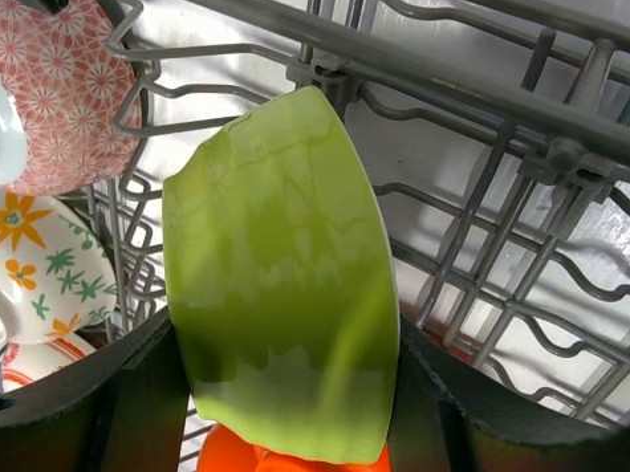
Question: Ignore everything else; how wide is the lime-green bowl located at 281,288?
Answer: 0.052 m, roughly.

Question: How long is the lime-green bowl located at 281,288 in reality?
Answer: 0.087 m or so.

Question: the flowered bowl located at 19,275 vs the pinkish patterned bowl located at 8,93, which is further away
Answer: It's the flowered bowl.

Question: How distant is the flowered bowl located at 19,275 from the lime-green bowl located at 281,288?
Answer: Looks like 0.222 m.

